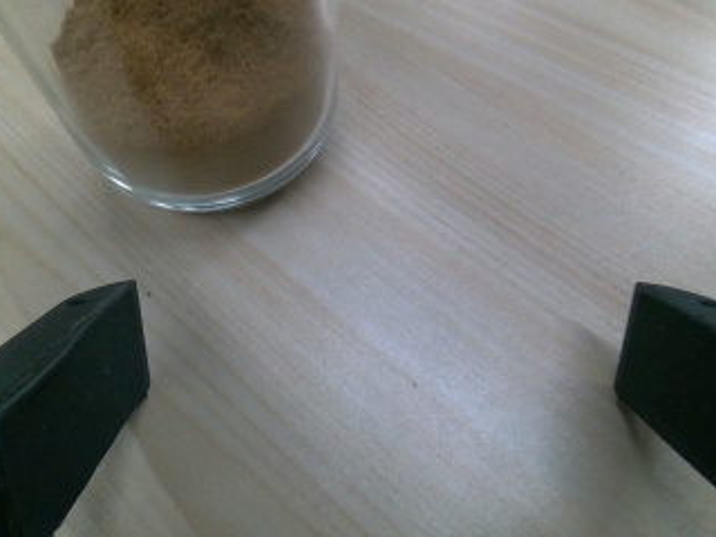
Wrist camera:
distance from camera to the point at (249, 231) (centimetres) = 9.3
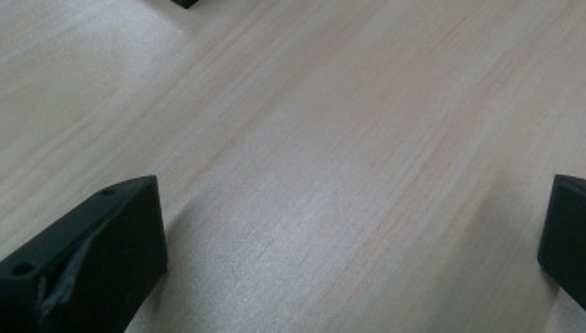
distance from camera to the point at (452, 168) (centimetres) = 13.6
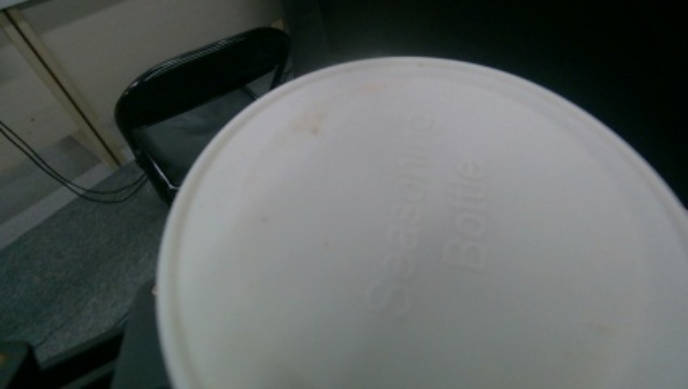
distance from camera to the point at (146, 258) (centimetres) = 139.9
